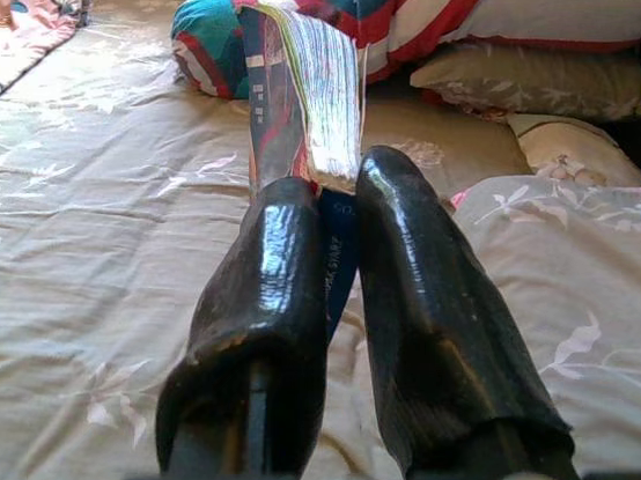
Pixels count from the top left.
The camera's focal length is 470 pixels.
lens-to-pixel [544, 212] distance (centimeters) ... 50
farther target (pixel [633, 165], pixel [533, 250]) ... pixel [633, 165]
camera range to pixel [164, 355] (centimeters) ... 47
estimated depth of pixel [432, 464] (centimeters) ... 8
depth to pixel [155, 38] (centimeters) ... 109
